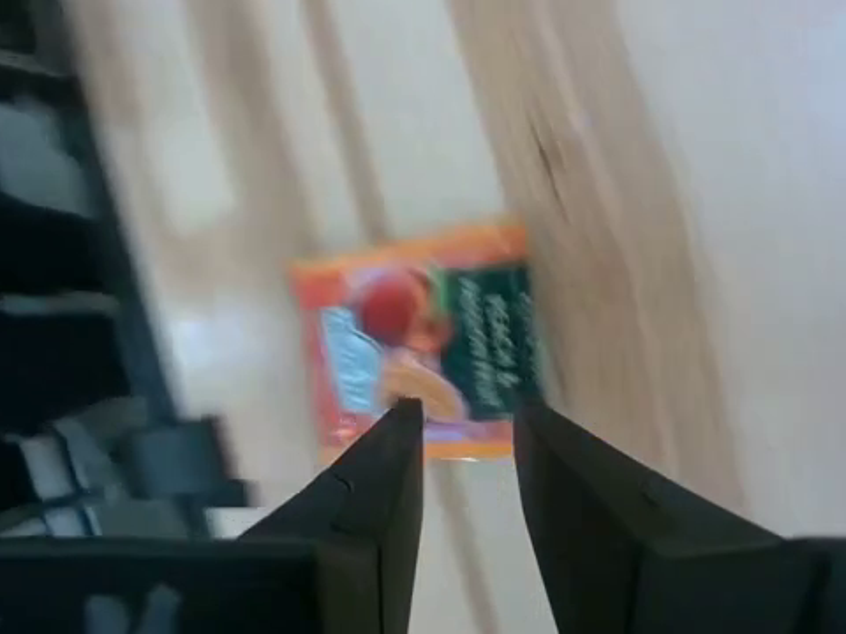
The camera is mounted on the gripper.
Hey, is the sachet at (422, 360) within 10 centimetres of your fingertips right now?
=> yes
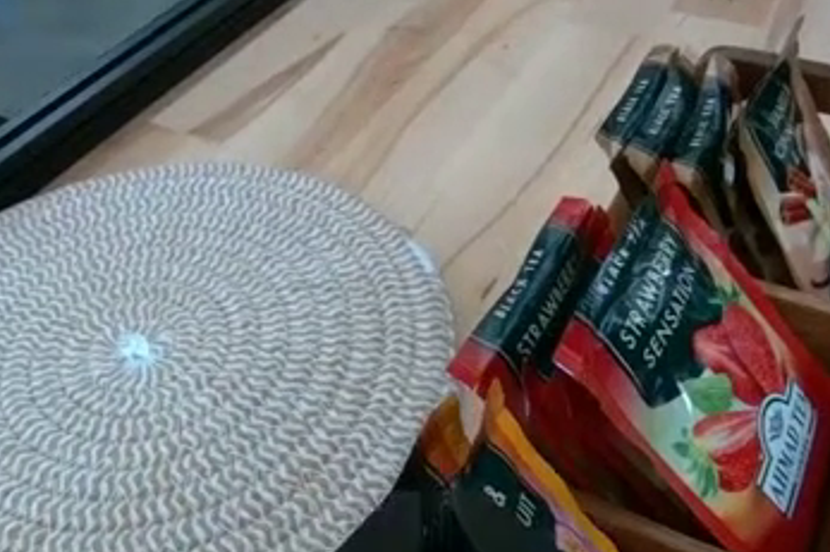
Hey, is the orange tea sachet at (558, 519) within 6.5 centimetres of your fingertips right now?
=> yes
